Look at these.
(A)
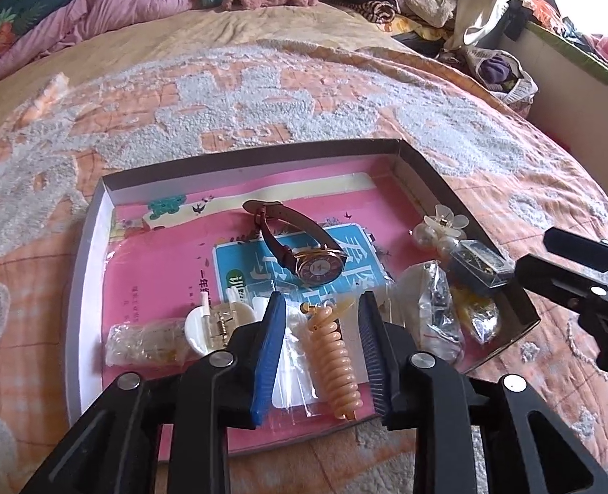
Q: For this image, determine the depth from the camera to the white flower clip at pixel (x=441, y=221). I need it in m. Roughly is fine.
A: 0.23 meters
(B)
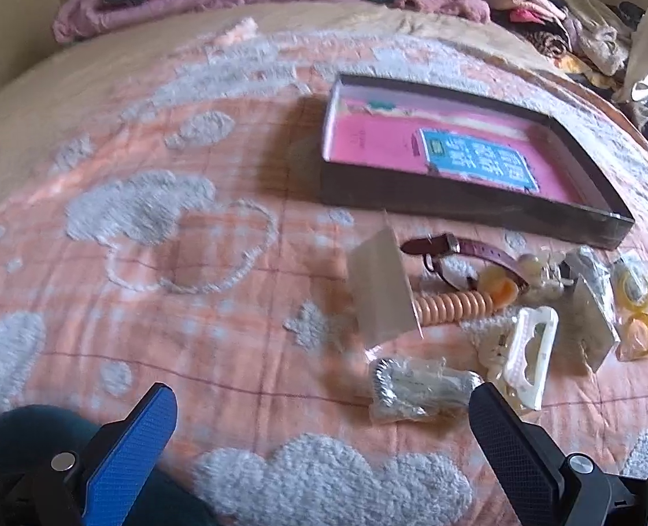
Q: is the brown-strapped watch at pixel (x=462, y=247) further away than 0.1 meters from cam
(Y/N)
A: Y
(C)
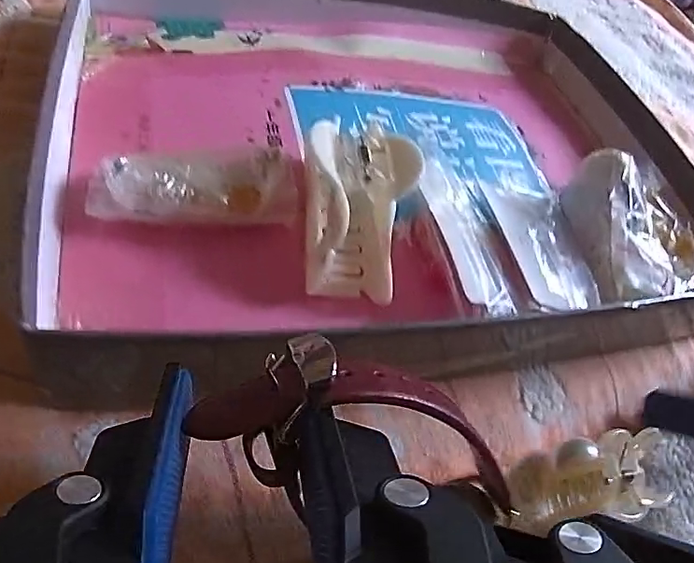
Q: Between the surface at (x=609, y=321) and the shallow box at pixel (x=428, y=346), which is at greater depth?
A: the surface at (x=609, y=321)
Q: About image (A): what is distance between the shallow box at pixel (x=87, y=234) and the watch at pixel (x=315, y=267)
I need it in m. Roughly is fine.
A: 0.18 meters
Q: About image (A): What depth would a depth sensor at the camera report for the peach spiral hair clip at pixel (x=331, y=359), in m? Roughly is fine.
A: 0.17 meters
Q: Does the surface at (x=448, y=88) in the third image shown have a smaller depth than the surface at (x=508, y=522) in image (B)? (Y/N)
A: N
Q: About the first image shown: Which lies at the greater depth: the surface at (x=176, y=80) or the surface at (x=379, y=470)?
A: the surface at (x=176, y=80)
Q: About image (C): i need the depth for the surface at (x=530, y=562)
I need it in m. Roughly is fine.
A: 0.08 meters
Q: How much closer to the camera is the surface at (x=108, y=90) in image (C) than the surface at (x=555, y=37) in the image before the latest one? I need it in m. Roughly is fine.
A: 0.92 meters
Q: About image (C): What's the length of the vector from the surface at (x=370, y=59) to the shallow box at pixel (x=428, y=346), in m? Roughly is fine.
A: 0.20 meters
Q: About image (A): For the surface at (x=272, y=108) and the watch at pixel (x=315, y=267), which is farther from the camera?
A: the surface at (x=272, y=108)
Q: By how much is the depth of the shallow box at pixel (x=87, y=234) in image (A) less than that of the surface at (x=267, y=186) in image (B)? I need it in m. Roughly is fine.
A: 0.09 meters
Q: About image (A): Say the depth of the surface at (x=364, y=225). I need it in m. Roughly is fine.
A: 0.26 meters
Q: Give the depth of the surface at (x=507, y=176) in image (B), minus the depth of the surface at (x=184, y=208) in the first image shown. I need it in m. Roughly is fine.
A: 0.06 meters
